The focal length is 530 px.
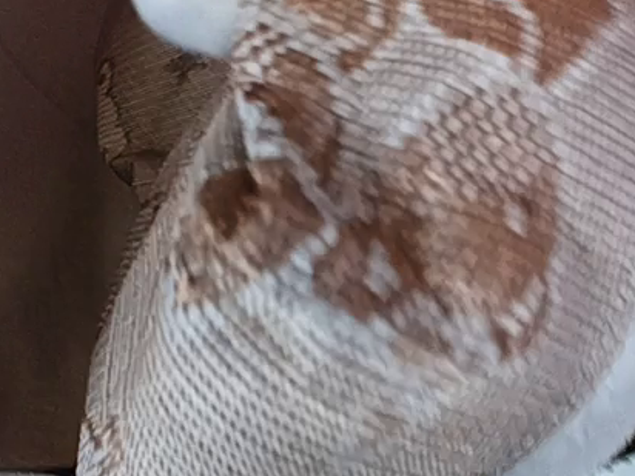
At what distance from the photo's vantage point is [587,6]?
0.058m

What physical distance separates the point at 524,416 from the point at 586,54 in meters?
0.048

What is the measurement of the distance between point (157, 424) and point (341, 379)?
26mm

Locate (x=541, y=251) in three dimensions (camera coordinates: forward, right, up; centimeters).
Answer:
(6.1, 2.8, -0.2)

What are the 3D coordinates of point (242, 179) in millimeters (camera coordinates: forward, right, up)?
(62, -9, 7)

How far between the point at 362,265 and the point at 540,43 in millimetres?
36

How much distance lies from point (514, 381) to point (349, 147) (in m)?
0.036

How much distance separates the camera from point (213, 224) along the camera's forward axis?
0.204 ft

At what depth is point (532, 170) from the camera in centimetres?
6.1

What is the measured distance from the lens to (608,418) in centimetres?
6.7

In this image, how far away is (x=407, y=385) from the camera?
62mm

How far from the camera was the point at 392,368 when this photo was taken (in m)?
0.061

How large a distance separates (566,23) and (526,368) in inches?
1.76

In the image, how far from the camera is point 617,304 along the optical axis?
0.204ft

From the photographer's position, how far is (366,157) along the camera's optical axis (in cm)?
6.3

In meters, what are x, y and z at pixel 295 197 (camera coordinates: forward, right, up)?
(0.061, -0.003, 0.005)

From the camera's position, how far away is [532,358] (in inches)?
2.43
